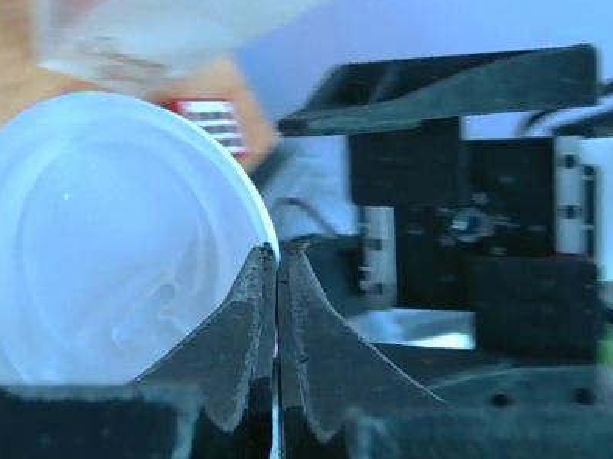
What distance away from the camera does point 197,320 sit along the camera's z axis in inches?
6.36

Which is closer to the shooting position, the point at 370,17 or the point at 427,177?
the point at 427,177

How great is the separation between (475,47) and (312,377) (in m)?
0.733

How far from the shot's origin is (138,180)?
6.07 inches

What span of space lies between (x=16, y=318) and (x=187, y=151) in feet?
0.200

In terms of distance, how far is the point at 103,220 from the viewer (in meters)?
0.158

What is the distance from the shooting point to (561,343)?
10.69 inches

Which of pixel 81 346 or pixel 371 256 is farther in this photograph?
pixel 371 256

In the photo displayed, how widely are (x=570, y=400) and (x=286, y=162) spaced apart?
0.601 m

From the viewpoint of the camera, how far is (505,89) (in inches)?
9.43

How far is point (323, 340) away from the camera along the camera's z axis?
9.4 cm

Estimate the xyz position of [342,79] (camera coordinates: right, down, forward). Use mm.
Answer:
(14, -61, 269)

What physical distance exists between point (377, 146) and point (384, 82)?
3.7 centimetres

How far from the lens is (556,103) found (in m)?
0.242

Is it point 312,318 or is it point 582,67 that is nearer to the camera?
point 312,318

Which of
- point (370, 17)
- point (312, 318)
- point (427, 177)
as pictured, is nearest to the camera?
point (312, 318)

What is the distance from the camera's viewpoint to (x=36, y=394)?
0.035 meters

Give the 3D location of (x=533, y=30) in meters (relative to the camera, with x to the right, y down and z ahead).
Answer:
(0.247, -0.218, 0.725)

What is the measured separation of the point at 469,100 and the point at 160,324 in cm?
13.7

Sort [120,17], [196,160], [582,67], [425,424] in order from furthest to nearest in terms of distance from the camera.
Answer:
[120,17]
[582,67]
[196,160]
[425,424]

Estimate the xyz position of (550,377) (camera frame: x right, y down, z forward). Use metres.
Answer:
(0.092, 0.055, 0.260)

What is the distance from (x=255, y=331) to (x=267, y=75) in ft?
2.540

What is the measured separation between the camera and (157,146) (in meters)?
0.152
